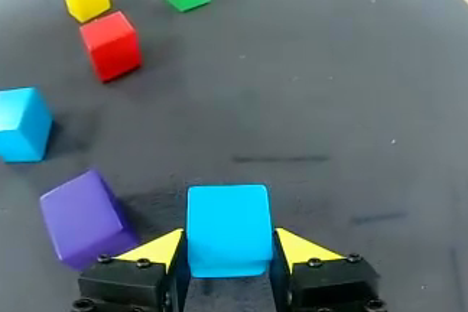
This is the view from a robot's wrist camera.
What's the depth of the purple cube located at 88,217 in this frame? 10.3 cm
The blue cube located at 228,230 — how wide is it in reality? 3.0 cm
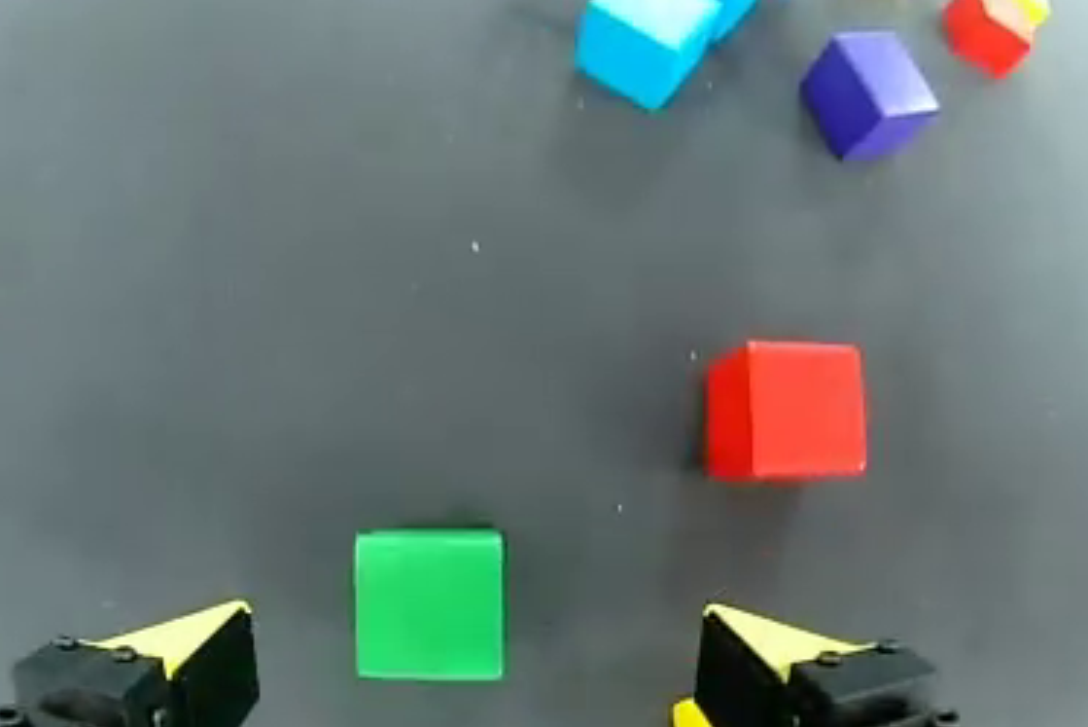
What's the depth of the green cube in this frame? 11.9 cm
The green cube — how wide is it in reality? 3.1 cm
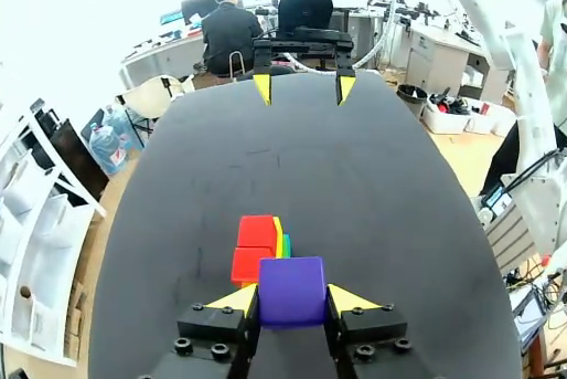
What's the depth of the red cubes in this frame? 19.1 cm
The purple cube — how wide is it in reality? 3.0 cm
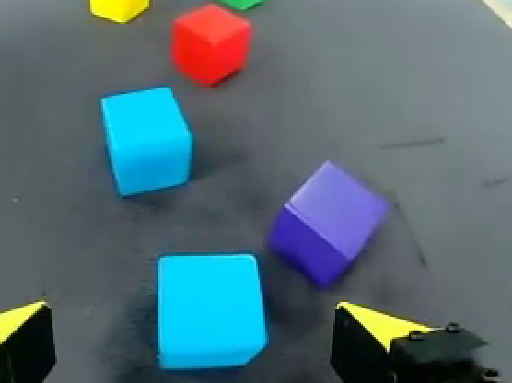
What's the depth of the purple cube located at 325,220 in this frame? 12.7 cm
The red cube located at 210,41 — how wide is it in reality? 4.2 cm
